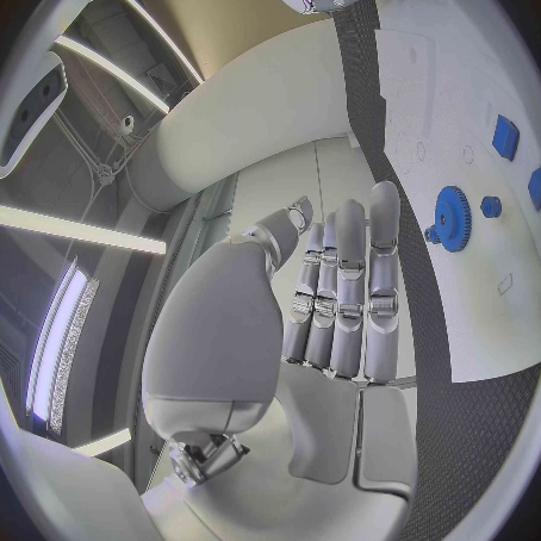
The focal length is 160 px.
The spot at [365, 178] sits 1.06 meters from the camera.
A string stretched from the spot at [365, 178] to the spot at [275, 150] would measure 0.73 meters.
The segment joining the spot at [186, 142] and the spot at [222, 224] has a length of 0.98 meters.
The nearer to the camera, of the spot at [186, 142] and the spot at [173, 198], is the spot at [186, 142].
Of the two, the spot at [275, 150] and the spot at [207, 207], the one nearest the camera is the spot at [275, 150].
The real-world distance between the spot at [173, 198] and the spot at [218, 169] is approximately 0.63 meters.
